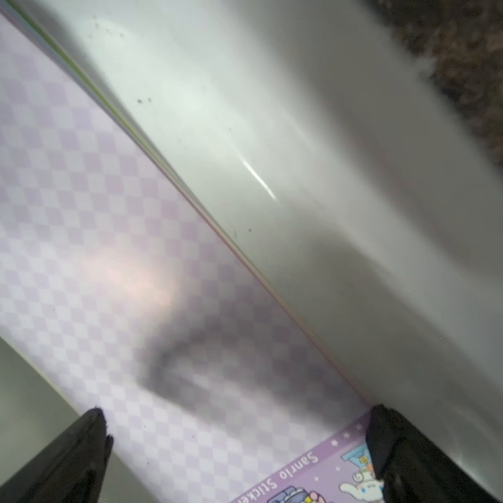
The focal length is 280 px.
<question>Is the lilac sticker sheet located at column 329, row 475 to the gripper's left or to its right?</question>
<answer>Right.</answer>
<question>Give the vertical distance between the gripper's pointing direction and the lilac sticker sheet located at column 329, row 475 in the hand-mounted camera view.</question>
<answer>Down by 3.2cm.</answer>
